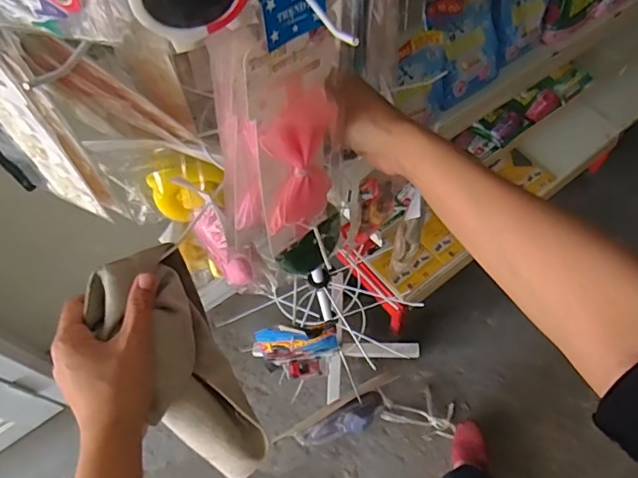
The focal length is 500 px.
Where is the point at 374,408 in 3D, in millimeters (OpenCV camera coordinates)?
(135, 408, 1190)

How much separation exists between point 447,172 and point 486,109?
89.5 cm

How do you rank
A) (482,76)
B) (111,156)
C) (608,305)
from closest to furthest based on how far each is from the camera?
(608,305), (111,156), (482,76)

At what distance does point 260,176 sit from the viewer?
37.7 cm

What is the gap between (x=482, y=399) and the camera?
135.5 cm

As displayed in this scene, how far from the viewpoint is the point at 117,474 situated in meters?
0.34

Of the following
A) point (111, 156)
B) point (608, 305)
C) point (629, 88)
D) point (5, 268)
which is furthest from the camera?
point (629, 88)

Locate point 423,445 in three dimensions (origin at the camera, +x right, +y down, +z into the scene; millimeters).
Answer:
(281, 551, 1299)

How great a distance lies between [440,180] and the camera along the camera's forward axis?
0.37 metres

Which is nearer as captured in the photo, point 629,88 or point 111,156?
point 111,156

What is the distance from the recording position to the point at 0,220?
121.5 centimetres

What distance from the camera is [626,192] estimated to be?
1.74 m

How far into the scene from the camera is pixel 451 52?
916 millimetres

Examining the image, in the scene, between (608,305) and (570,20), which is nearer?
(608,305)

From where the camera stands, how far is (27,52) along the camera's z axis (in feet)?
1.16

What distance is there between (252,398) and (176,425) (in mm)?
1036

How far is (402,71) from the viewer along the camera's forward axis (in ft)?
2.77

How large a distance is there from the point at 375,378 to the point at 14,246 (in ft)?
3.08

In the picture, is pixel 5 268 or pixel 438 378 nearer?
pixel 5 268

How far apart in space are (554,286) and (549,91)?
1.18 meters

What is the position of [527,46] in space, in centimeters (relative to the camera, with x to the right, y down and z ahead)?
(43.2, -39.8, 101.6)

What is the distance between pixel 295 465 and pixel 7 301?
0.78 m

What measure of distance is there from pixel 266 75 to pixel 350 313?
89.4 cm
